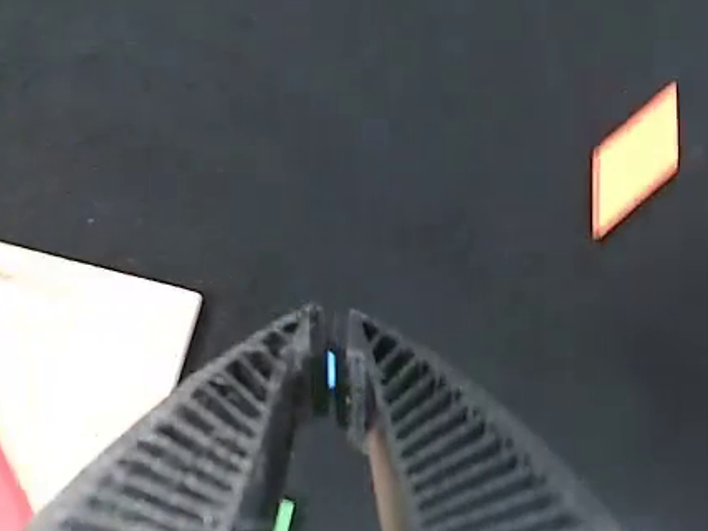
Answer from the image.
Can you tell how far the tray at <60, 326> is from the camera? -> About 278 mm from the camera.
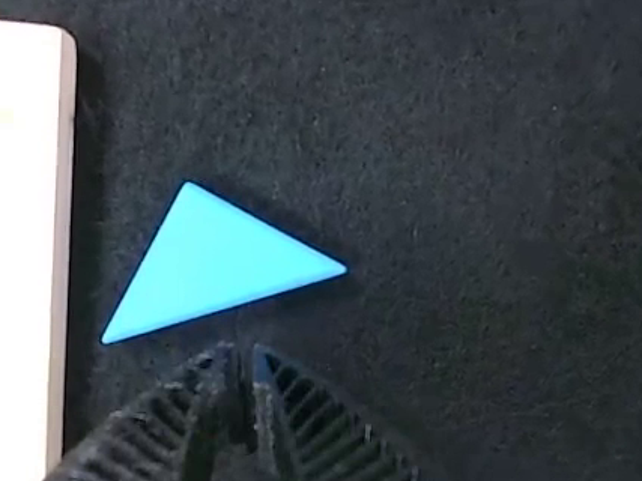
Can you tell how far pixel <51, 206> is from the camera? -> About 128 mm from the camera.
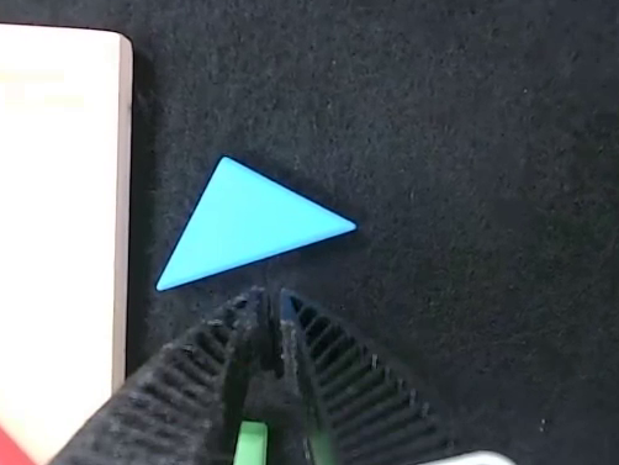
Can you tell how far pixel <158, 191> is from the camera? -> About 135 mm from the camera.
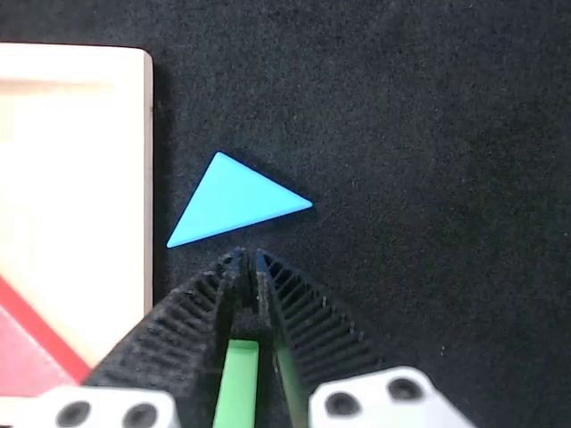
Can you tell how far the light blue triangle at <234, 201> is from the camera? -> About 125 mm from the camera.
